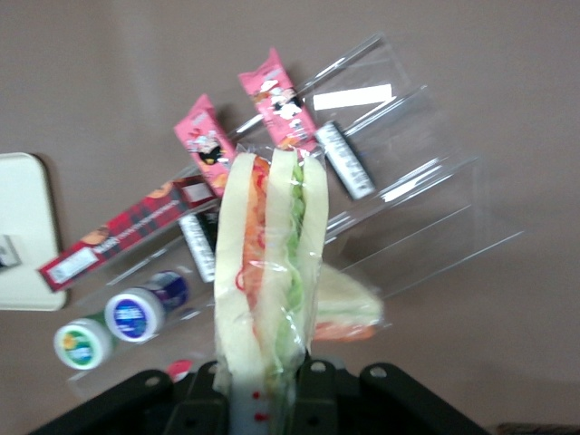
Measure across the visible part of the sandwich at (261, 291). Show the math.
Physical size ≈ 3.9 cm
Edge pixels: (214, 285), (314, 298)
Size in pixels = √((314 - 214)² + (298 - 285)²) = 101 px
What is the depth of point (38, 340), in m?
0.617
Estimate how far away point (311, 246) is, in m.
0.144
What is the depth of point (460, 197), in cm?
43.5
